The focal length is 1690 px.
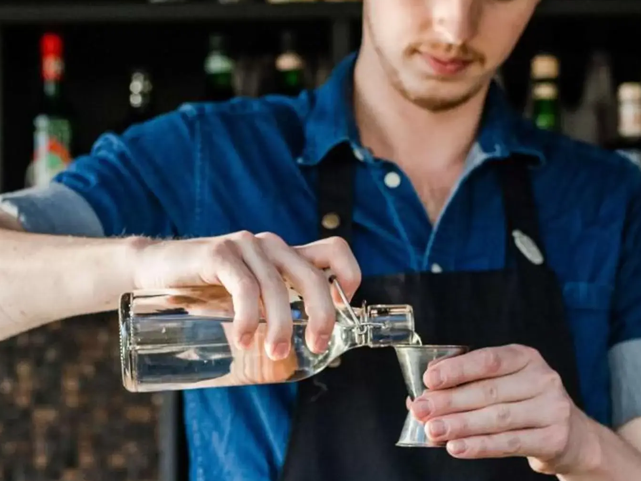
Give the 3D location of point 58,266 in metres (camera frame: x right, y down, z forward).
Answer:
(-0.23, 0.02, 1.47)

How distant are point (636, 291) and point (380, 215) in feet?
0.99

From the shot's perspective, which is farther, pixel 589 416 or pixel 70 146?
pixel 70 146

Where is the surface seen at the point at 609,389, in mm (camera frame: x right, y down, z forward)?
(318, 163, 1839)

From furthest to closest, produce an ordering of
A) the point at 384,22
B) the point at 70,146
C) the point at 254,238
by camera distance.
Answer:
the point at 70,146 > the point at 384,22 > the point at 254,238

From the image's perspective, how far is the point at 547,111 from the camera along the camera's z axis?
260cm

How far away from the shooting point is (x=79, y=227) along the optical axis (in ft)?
5.60

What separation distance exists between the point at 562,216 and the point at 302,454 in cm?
42

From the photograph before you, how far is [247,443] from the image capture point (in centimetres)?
170

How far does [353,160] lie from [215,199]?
15 cm

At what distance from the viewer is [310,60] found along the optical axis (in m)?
2.73

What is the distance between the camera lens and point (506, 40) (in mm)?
1789

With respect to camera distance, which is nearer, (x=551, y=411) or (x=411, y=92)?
(x=551, y=411)

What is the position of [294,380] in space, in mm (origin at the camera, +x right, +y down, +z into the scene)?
(-23, 126, 1516)

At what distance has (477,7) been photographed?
1.74m

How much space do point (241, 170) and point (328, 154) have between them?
0.32ft

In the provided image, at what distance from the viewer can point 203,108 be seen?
6.15 ft

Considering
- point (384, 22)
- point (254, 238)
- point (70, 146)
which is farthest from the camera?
point (70, 146)

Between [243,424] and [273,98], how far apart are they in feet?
1.33

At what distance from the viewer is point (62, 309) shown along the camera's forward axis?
1.50m

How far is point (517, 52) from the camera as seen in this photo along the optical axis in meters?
2.63

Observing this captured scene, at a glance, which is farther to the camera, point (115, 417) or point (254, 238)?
point (115, 417)

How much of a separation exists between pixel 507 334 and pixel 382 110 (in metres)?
0.30
